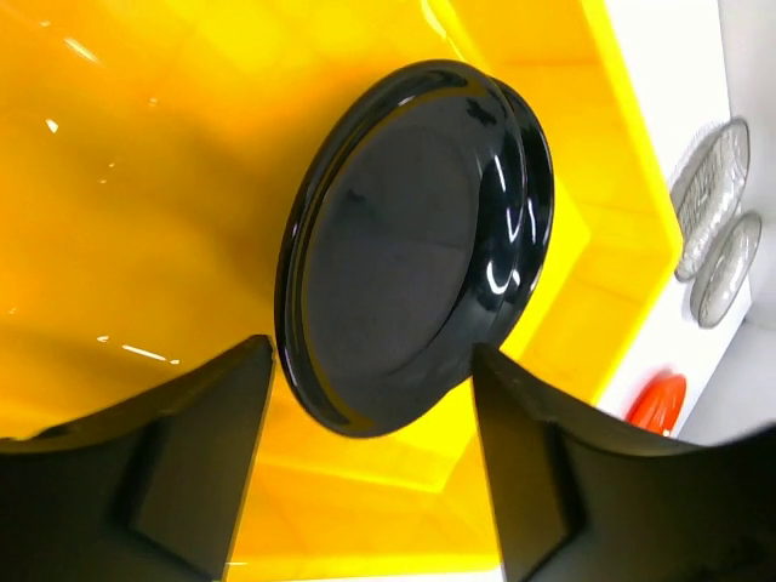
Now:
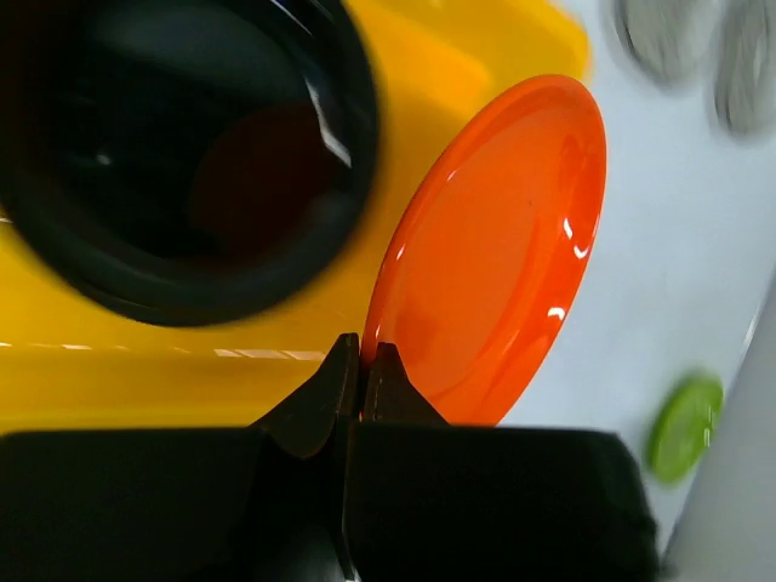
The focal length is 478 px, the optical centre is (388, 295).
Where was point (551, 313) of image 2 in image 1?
hidden
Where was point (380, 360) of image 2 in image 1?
on the gripper
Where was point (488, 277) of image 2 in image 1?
hidden
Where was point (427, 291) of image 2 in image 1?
hidden
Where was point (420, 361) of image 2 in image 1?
hidden
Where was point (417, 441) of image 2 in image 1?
on the gripper
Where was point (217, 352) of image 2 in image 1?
hidden
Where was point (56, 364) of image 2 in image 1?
hidden
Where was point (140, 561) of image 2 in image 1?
on the gripper
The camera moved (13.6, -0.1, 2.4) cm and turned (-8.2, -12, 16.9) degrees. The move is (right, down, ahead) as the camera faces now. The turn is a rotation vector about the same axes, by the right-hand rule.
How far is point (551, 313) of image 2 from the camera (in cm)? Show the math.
Match in image 1: hidden, so can't triangulate
Depth by eye ≈ 22.7 cm
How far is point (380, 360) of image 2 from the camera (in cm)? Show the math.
Match in image 1: it moves with the camera, so can't triangulate
Depth by eye ≈ 11.9 cm
